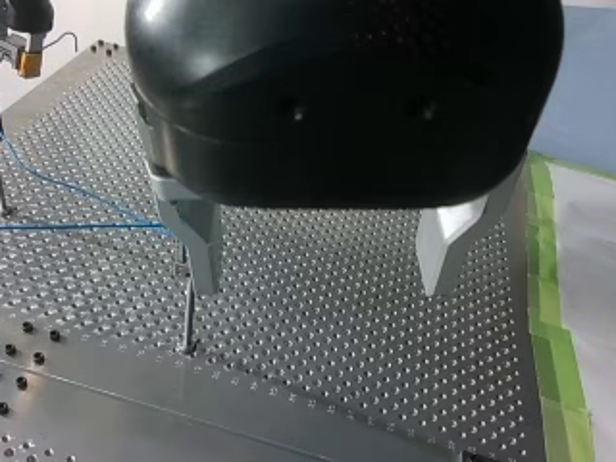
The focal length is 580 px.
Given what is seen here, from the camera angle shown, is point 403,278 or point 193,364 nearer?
point 193,364

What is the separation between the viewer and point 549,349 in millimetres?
711

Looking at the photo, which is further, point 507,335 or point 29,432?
point 507,335

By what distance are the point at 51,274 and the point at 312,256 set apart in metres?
0.31

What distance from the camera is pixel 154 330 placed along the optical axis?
0.62 m

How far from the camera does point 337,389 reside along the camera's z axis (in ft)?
1.97

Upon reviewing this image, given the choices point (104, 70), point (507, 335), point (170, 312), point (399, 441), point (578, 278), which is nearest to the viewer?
point (399, 441)

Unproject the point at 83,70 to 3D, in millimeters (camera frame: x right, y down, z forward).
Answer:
(-394, -283, 1022)

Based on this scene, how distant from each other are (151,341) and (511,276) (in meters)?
0.48

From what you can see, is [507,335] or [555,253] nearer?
[507,335]

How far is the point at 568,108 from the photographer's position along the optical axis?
1.18m

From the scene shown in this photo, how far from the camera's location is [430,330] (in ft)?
2.27

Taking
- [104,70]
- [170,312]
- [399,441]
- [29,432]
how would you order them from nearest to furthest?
[29,432]
[399,441]
[170,312]
[104,70]

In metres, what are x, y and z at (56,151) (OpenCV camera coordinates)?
(-0.359, -0.114, 0.825)

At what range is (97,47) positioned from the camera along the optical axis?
1105 mm

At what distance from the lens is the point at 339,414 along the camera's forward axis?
578mm

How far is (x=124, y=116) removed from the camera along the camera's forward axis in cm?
92.8

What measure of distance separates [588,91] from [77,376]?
1042mm

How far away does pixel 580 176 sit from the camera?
1061 millimetres

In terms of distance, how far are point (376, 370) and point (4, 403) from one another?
36.7cm

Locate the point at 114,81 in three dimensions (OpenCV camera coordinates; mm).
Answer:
(-337, -260, 1013)

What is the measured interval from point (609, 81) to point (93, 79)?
3.079 ft

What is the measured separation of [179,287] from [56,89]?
1.612 feet
